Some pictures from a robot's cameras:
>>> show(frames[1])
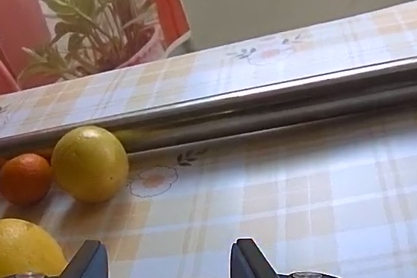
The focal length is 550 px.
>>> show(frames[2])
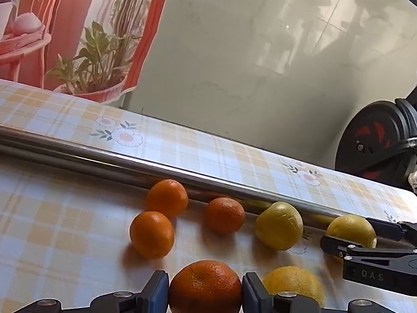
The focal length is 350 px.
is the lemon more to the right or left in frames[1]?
left
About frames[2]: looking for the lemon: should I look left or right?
right
